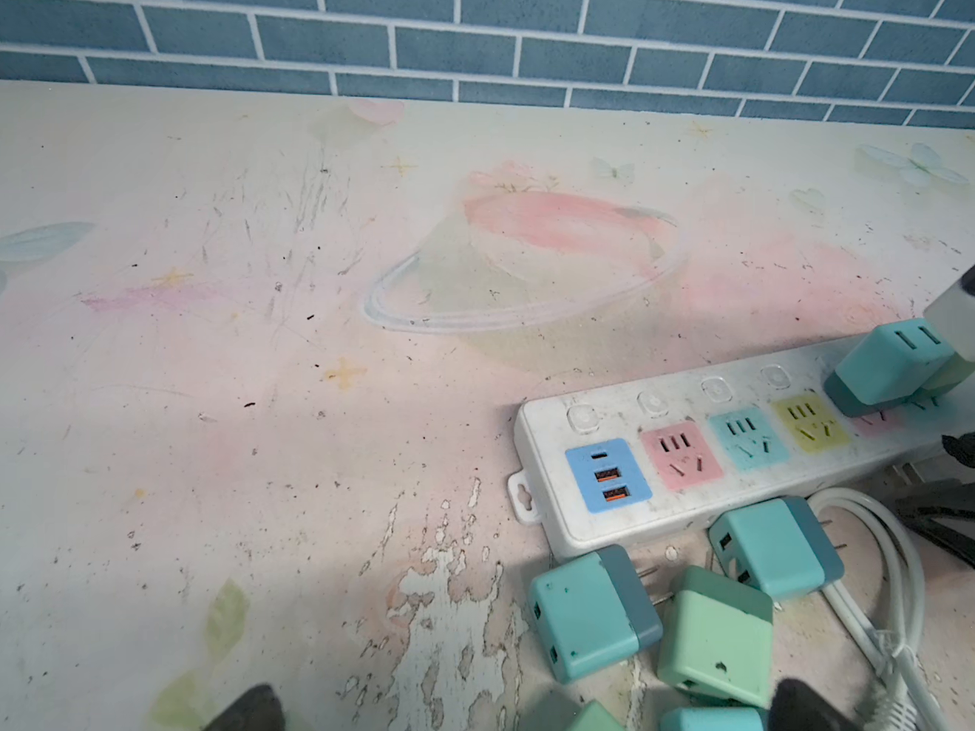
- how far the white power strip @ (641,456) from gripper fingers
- 0.175 metres
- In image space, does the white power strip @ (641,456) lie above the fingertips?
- yes
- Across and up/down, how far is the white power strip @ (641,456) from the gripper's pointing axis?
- 0.064 metres right, then 0.044 metres down
